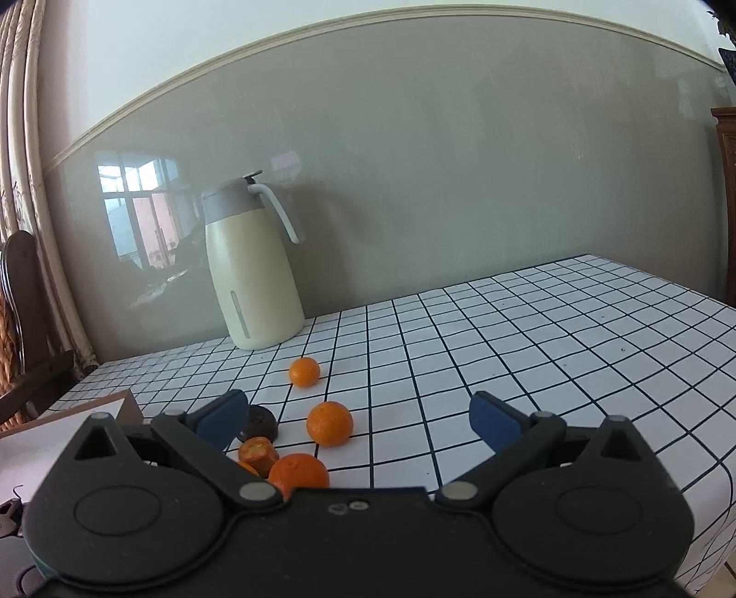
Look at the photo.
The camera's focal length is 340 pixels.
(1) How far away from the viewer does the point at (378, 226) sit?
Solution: Estimated at 617 mm.
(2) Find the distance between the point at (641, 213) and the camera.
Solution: 581 mm.
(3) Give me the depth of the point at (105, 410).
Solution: The depth is 356 mm.
